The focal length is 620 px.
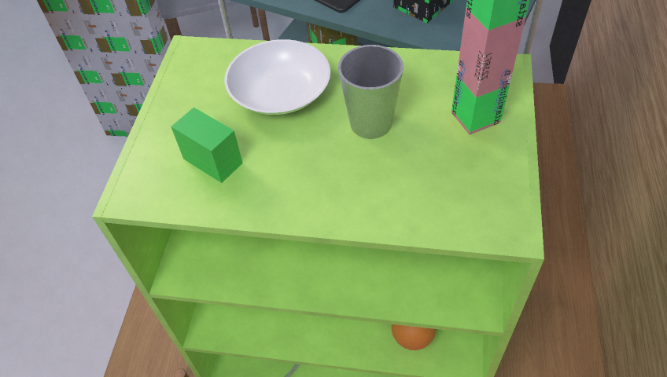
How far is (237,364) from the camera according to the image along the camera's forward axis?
114.1cm

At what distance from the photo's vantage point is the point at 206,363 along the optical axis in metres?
1.099

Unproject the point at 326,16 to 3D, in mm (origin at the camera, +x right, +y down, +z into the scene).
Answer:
(-12, -285, 1028)

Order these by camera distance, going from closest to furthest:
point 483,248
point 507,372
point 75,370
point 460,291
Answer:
point 483,248, point 460,291, point 507,372, point 75,370

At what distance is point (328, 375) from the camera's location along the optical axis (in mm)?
1120

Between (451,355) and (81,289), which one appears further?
(81,289)

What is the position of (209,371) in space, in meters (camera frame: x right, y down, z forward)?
(-0.223, 0.330, 1.121)

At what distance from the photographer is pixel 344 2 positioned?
1033 mm

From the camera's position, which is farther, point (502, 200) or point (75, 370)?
point (75, 370)

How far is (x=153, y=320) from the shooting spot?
1.214 metres

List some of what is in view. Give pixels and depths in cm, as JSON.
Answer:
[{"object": "bowl", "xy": [277, 76], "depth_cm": 79.7}, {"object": "block", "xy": [208, 144], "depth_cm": 66.3}, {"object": "cup", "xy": [370, 101], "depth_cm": 67.0}]

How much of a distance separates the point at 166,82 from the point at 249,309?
1.305 feet

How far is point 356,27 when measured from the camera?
1.006m

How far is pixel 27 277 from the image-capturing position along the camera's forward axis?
2305 millimetres

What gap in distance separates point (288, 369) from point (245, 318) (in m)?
0.189

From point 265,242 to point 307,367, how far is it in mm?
367

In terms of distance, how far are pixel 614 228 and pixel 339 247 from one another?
55.3 cm

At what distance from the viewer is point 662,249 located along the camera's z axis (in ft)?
2.945
